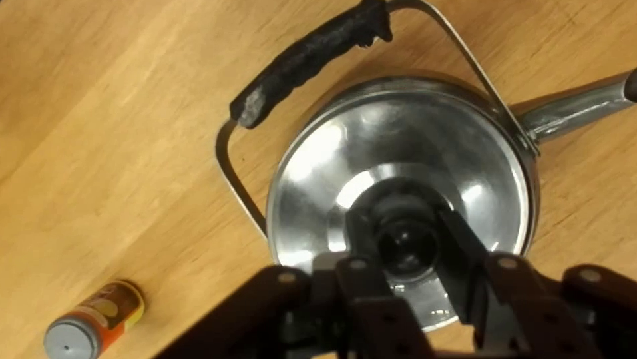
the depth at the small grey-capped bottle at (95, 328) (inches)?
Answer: 10 in
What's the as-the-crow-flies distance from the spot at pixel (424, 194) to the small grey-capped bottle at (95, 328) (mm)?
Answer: 179 mm
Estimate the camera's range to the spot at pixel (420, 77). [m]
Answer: 0.17 m
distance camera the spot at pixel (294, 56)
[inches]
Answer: 8 in
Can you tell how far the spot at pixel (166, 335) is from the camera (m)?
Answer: 0.29 m
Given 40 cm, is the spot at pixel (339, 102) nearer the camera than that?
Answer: yes
